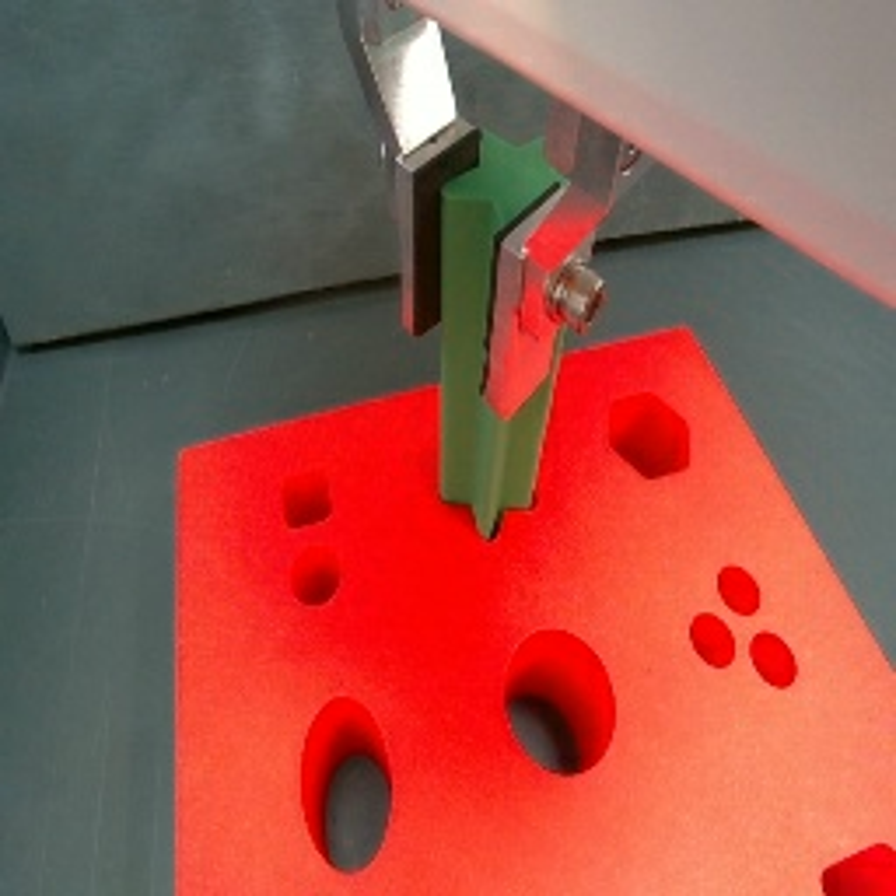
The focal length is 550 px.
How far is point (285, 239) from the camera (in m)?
0.327
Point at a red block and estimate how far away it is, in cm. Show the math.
Location: (729, 708)
Edges: (180, 614), (855, 614)
Apparent span = 855 - 180 = 675 px
Physical span ≈ 23.6 cm
Depth = focal length · physical span / apparent span = 550 · 23.6 / 675 = 19.2 cm
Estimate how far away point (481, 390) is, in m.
0.162
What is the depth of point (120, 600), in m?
0.247
